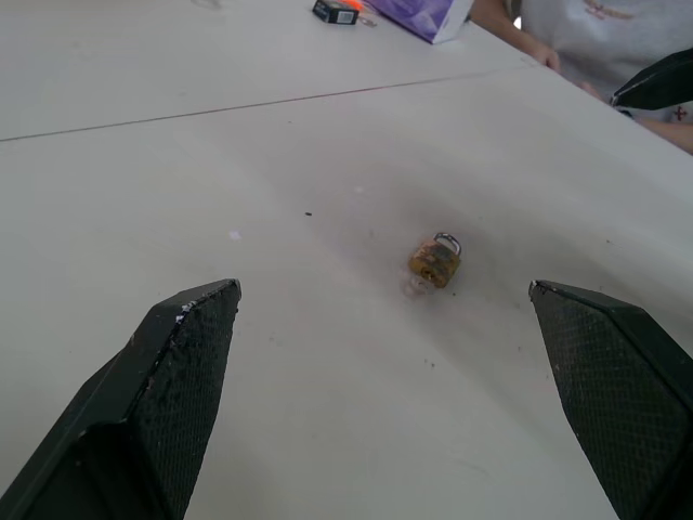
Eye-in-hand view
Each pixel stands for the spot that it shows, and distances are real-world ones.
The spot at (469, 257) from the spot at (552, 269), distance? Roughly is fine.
64 mm

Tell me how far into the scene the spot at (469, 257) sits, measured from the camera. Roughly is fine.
253 mm

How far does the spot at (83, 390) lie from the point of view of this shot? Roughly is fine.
60 mm

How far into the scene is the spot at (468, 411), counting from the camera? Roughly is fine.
177 mm

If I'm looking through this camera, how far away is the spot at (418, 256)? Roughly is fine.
227 mm

